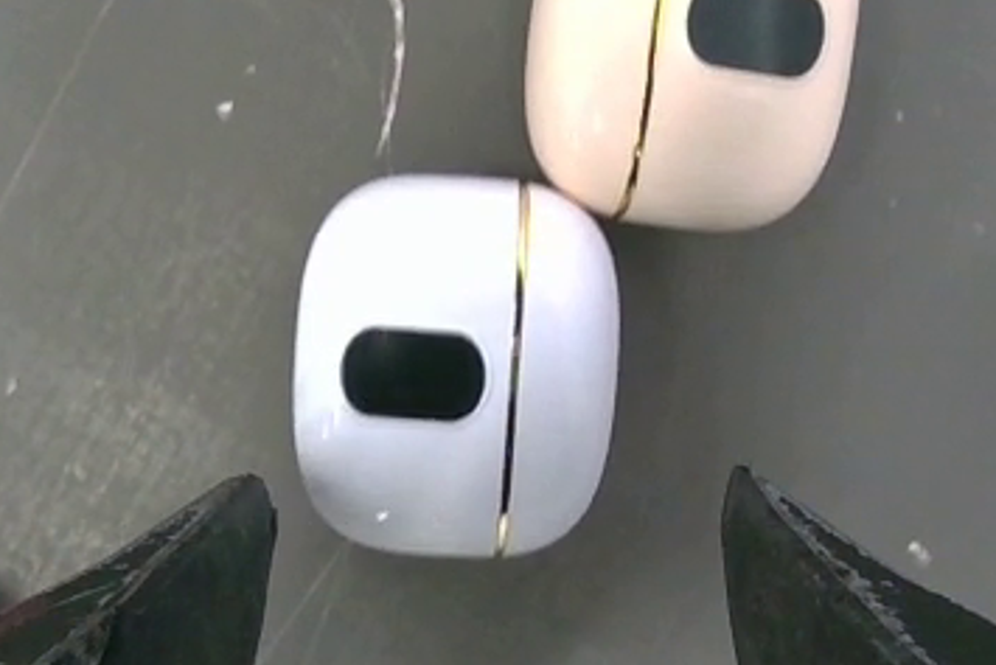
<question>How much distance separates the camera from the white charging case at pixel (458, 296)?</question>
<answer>14.5 cm</answer>
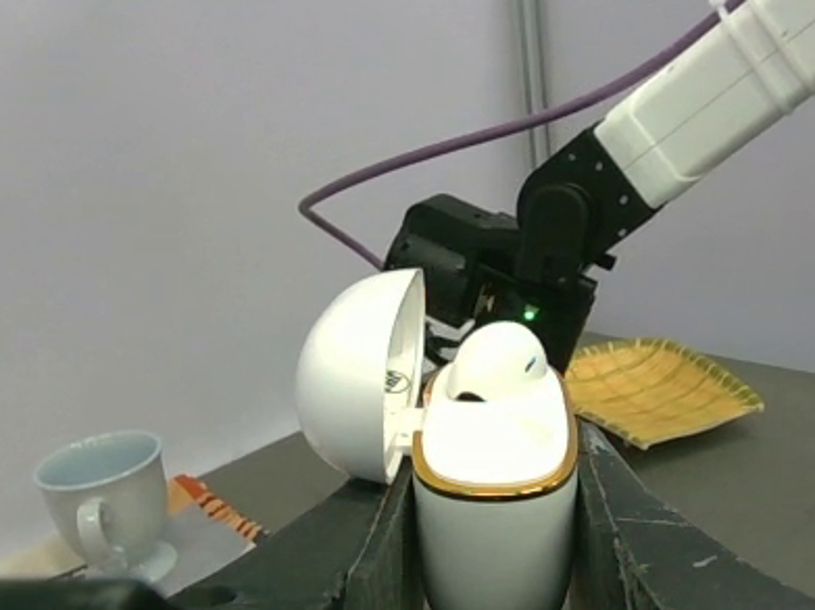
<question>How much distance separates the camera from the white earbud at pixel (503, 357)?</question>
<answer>12.7 cm</answer>
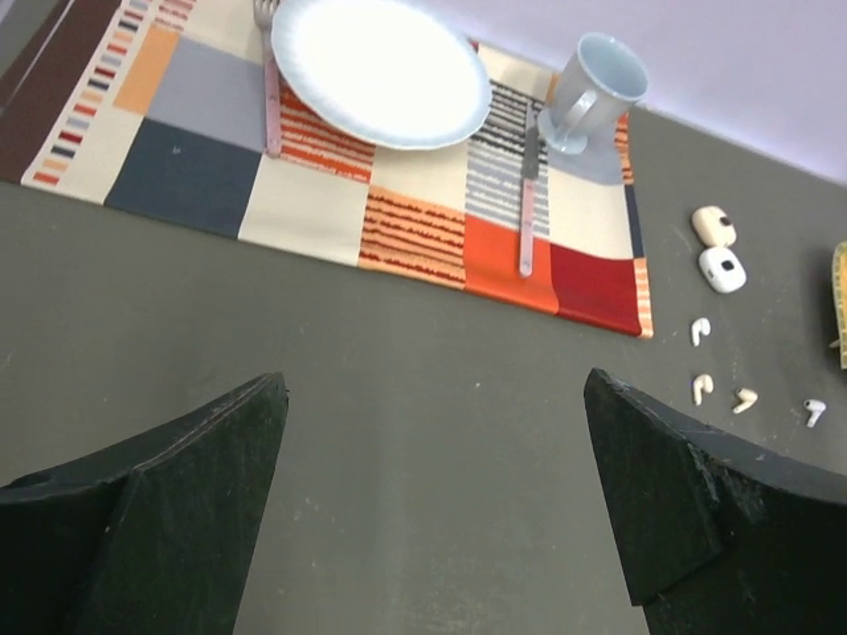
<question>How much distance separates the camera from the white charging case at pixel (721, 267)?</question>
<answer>56.2 cm</answer>
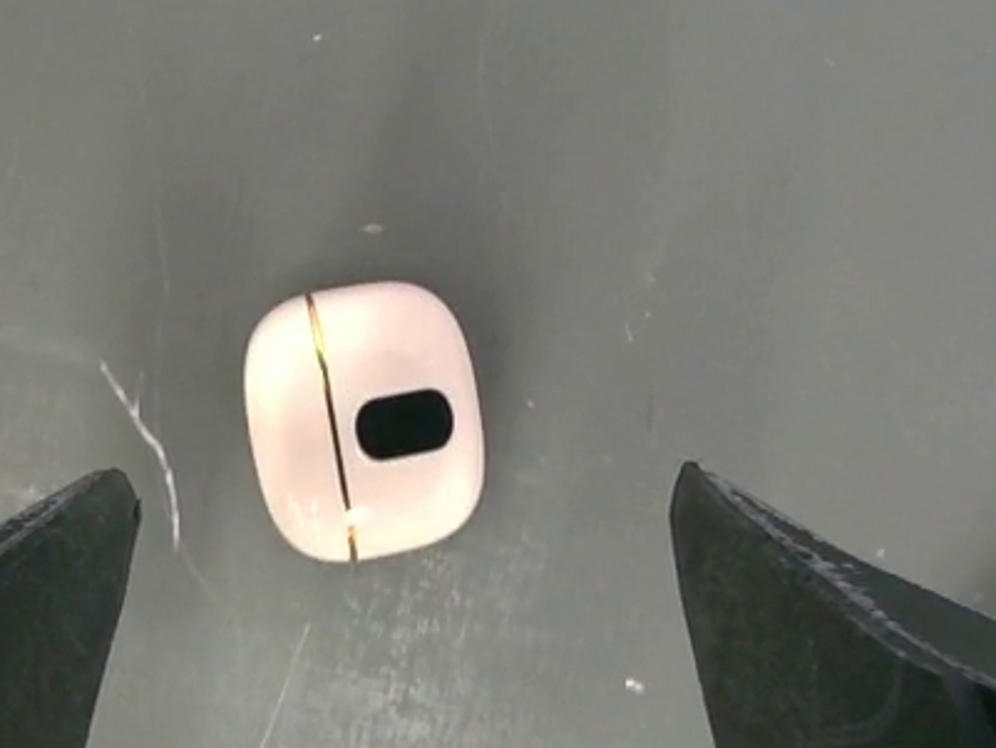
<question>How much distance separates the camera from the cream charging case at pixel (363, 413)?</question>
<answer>18.3 cm</answer>
